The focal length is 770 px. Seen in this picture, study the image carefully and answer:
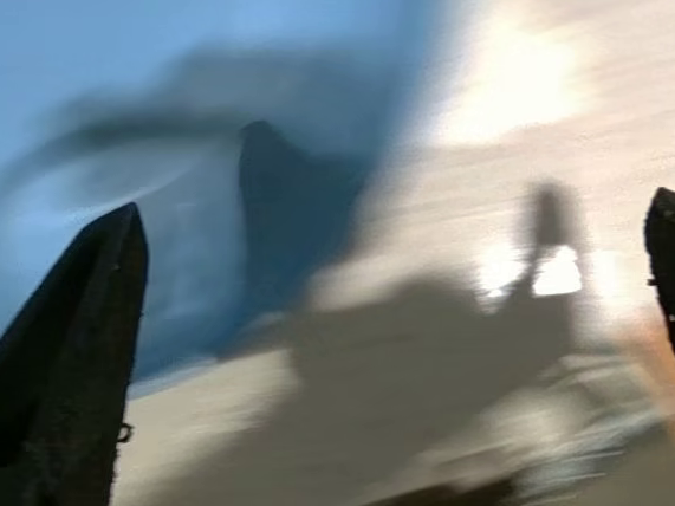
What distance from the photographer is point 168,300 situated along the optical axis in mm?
197

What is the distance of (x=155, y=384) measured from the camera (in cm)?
20.1

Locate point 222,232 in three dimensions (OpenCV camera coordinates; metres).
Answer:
(-0.029, -0.005, 0.196)

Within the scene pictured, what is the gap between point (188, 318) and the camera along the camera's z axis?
0.646 feet

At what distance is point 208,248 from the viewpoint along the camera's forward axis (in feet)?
0.65

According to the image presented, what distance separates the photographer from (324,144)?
191 millimetres

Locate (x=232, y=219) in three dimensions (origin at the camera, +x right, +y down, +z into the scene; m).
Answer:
(-0.027, -0.008, 0.195)

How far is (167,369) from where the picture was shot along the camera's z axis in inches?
7.83

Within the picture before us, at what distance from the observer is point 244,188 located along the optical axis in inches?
7.66

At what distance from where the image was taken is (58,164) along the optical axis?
0.651 feet

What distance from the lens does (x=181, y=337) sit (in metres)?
0.20

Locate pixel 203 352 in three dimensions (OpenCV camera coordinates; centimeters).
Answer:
(-3.4, 2.6, 19.8)

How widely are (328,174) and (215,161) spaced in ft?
0.10
